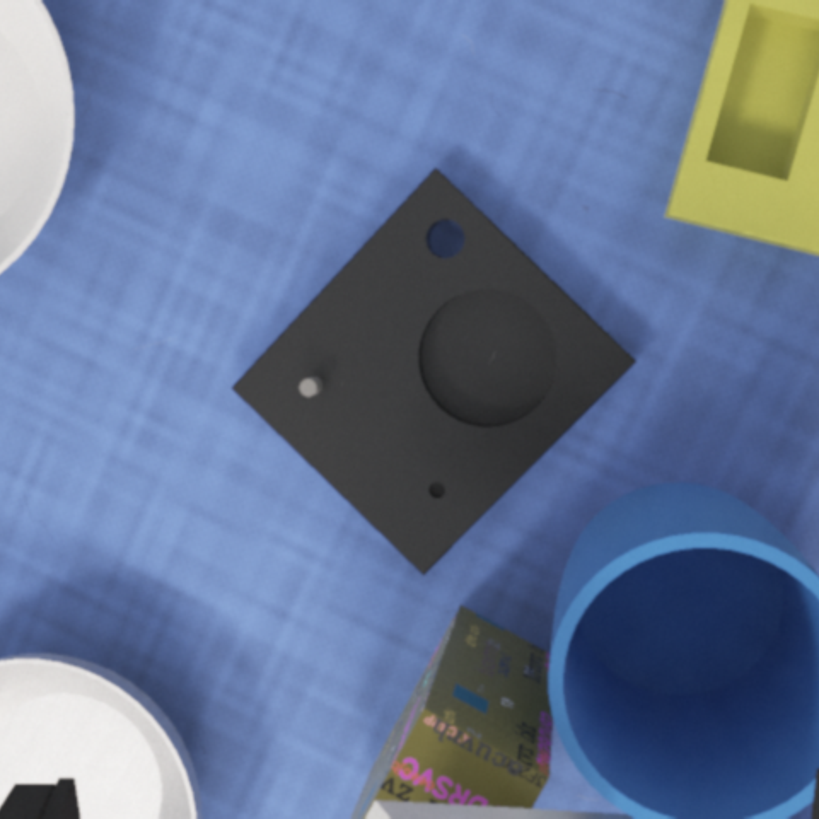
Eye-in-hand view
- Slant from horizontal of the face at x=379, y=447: 0 degrees
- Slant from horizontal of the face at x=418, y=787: 0 degrees
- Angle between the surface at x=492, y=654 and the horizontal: 90 degrees
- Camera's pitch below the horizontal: 80 degrees
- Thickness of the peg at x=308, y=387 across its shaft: 0.2 inches
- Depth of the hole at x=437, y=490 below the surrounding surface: 0.2 inches
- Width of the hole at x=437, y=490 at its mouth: 0.2 inches
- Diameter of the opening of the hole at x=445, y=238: 0.4 inches
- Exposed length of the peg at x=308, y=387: 0.3 inches
